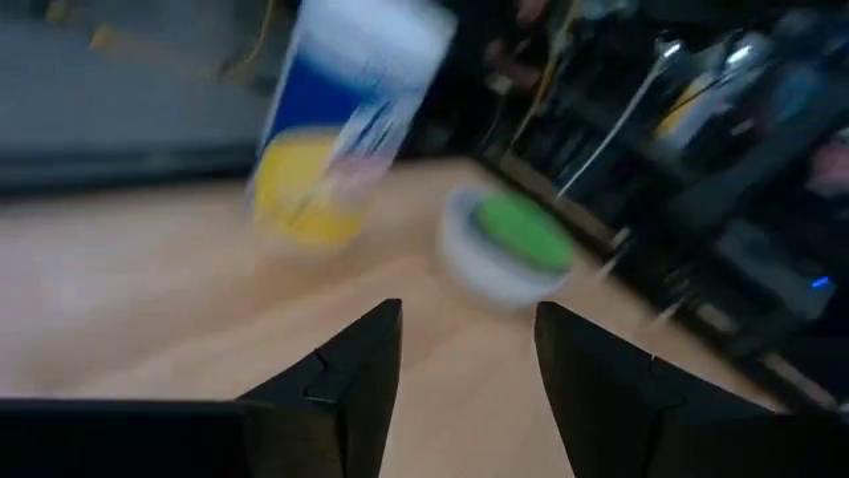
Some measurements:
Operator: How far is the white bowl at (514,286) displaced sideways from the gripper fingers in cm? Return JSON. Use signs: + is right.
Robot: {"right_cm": 7.1}
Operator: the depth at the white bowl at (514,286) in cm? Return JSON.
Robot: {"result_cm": 41.2}
